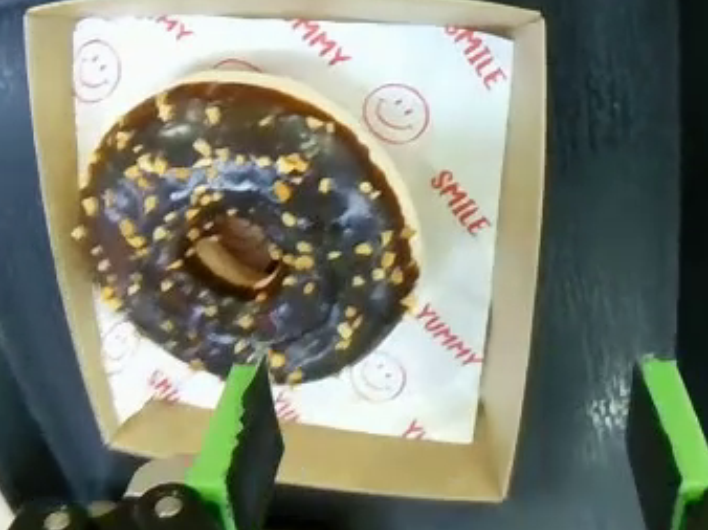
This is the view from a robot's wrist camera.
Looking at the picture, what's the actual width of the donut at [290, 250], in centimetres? Around 9.3 centimetres across.
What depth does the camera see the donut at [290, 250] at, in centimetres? Estimated at 19.6 centimetres.
